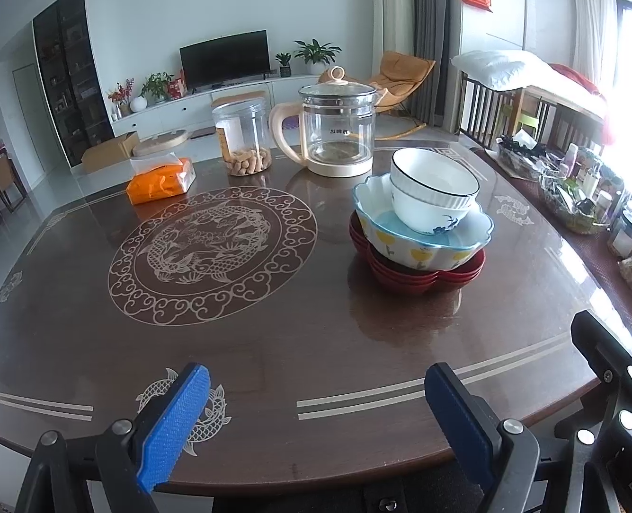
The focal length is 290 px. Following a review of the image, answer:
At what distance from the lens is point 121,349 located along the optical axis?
0.30 m

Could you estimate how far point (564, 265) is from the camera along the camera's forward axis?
366 mm

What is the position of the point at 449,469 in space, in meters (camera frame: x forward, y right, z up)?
(0.210, 0.135, -0.209)

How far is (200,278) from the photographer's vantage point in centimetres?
38.0

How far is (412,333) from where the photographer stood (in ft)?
0.99

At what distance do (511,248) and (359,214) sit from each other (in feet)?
0.94

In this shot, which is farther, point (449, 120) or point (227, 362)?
point (449, 120)

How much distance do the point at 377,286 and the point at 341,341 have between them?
90mm

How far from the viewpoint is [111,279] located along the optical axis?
1.285ft

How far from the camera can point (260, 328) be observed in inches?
12.49

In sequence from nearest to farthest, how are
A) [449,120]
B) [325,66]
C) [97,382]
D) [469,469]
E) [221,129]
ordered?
[469,469] → [97,382] → [221,129] → [449,120] → [325,66]

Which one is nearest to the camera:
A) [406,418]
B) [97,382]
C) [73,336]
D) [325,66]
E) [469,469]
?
[469,469]

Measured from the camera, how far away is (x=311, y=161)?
57.1 centimetres

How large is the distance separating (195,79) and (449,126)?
7.930 feet

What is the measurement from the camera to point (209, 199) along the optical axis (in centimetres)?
53.7

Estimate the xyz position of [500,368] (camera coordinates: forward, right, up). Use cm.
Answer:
(25.6, 20.4, -11.8)

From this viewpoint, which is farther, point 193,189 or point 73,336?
point 193,189

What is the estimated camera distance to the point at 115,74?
2.05 meters

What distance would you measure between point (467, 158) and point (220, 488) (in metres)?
0.81

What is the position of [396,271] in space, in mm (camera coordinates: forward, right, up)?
(319, 90, -16)

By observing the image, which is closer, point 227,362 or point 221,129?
point 227,362

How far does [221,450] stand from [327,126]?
0.53 meters

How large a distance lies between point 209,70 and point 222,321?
9.533 feet
